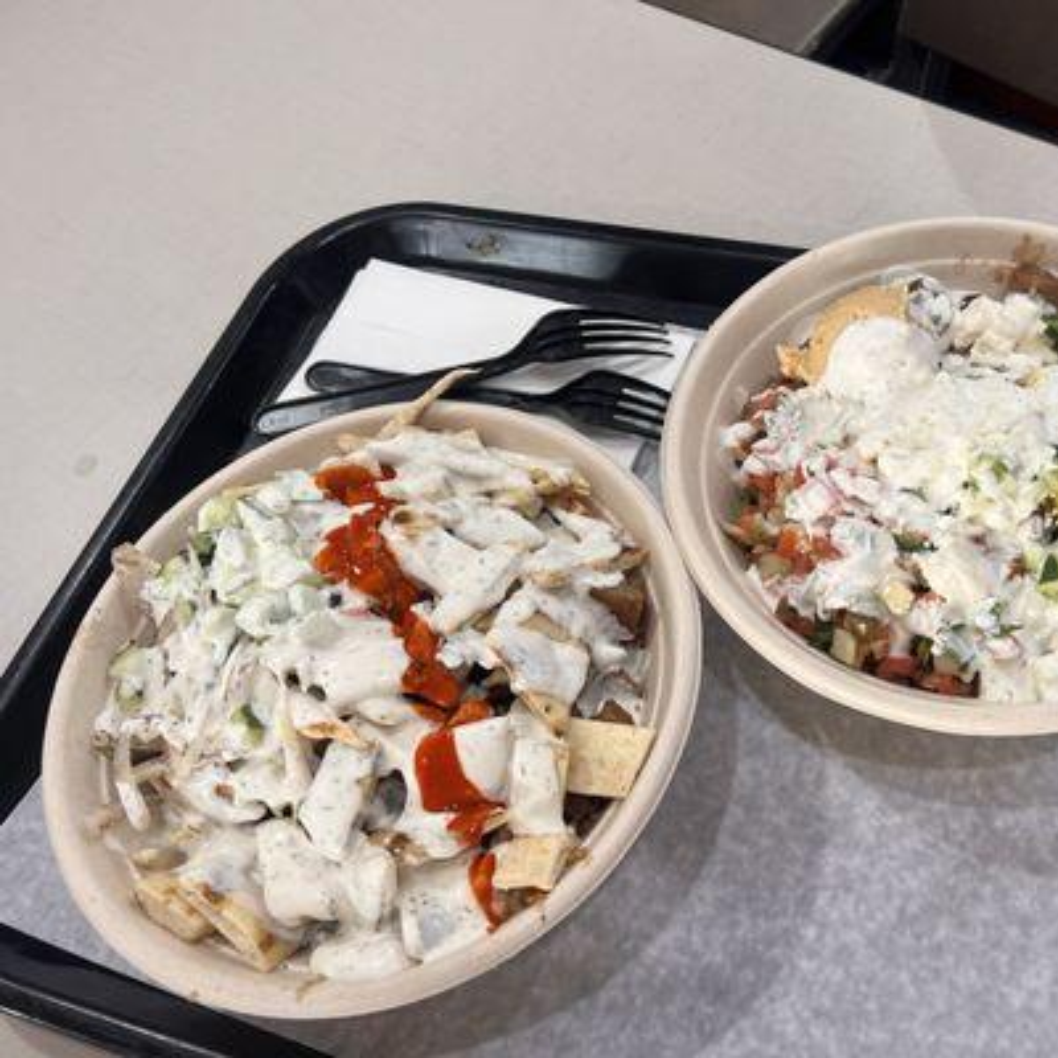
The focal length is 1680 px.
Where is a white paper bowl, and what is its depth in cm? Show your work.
Location: (440, 974)
Edges: (80, 905), (678, 556)
Apparent size = sqrt((678 - 80)^2 + (905 - 556)^2) = 692 px
Real size: about 21.3 cm
Distance = focal length * real size / apparent size = 1680 * 21.3 / 692 = 51.7 cm
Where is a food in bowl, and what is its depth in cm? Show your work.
Location: (374, 702)
Edges: (141, 903), (607, 511)
Apparent size = sqrt((607 - 141)^2 + (903 - 511)^2) = 609 px
Real size: about 18.7 cm
Distance = focal length * real size / apparent size = 1680 * 18.7 / 609 = 51.6 cm
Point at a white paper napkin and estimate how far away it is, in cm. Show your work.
Location: (461, 334)
Edges: (334, 313), (673, 382)
Apparent size = sqrt((673 - 334)^2 + (382 - 313)^2) = 346 px
Real size: about 13.7 cm
Distance = focal length * real size / apparent size = 1680 * 13.7 / 346 = 66.5 cm
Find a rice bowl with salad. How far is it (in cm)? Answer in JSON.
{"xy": [985, 490], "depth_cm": 53.8}
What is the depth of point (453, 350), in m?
0.65
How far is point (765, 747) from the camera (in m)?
0.57
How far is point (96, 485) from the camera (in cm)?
66.7
